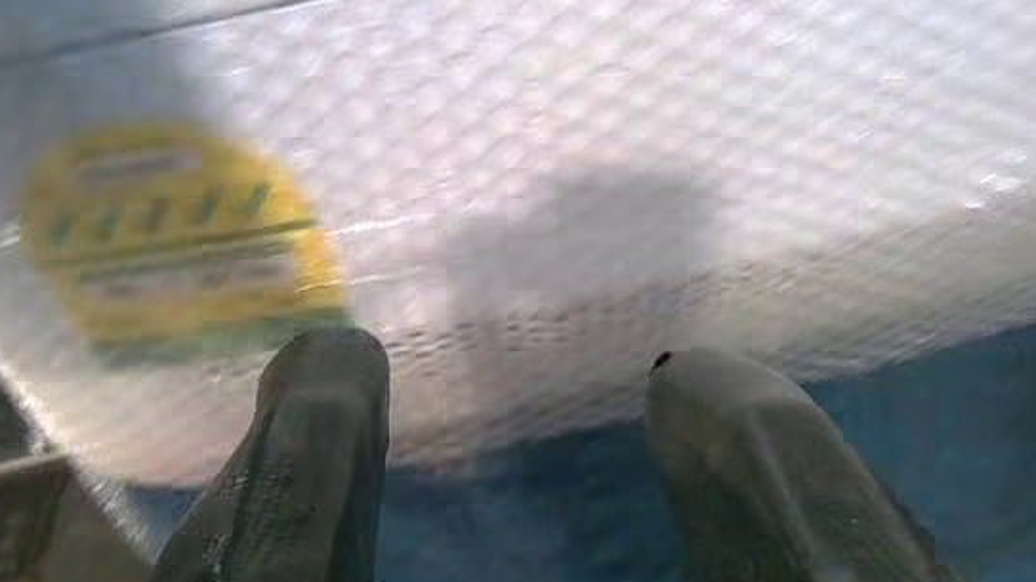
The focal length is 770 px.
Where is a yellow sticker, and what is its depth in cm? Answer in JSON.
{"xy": [180, 233], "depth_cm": 20.6}
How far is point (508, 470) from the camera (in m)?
0.287
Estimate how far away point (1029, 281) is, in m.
0.267
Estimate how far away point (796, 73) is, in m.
0.197
